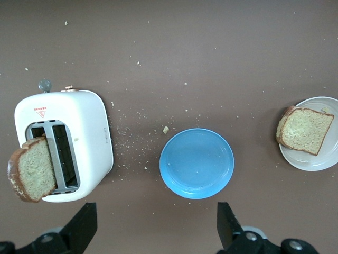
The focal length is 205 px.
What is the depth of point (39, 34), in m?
0.51
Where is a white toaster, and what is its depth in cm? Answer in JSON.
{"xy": [89, 132], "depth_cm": 41.8}
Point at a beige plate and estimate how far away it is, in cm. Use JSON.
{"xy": [327, 159], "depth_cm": 55.2}
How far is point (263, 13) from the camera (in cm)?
49.4
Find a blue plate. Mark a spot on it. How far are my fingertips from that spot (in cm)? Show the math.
Where the fingertips would meet: at (157, 206), depth ≈ 16.4 cm
Blue plate: at (196, 163), depth ≈ 56.1 cm
Forward = object depth − fingertip depth = 56.1 − 16.4 = 39.7 cm
Right of the fingertips ≈ 8.1 cm
Down from the fingertips ≈ 3.0 cm
Straight-line distance = √(forward² + right² + down²) = √(39.7² + 8.1² + 3.0²) = 40.6 cm
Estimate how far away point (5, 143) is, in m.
0.56
